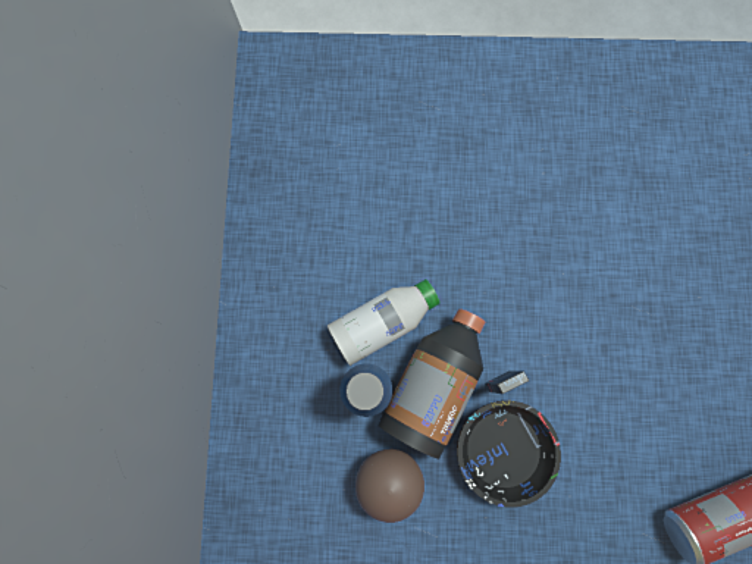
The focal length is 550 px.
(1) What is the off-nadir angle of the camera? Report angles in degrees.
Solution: 9
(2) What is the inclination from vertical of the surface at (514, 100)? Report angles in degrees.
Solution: 90
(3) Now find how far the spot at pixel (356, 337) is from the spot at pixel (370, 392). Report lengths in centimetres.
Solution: 9.7
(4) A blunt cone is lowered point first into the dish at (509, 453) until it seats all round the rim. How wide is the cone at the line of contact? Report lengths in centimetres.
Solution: 9.1
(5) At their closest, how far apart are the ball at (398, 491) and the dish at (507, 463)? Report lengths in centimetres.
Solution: 3.7
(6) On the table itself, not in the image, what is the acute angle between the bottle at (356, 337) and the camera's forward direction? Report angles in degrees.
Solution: 62
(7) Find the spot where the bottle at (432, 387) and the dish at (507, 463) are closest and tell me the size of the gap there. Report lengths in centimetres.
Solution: 0.8
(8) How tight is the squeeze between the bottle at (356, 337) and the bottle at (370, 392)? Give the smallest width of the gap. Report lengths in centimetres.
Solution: 0.5
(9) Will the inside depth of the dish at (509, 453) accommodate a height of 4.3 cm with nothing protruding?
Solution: No.
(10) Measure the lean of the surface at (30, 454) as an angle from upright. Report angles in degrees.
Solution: 0
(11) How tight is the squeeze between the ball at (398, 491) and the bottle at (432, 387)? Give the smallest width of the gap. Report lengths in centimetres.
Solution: 1.1
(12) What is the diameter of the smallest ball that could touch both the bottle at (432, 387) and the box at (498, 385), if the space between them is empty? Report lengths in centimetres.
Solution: 1.3
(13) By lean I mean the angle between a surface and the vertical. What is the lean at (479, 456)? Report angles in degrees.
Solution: 90
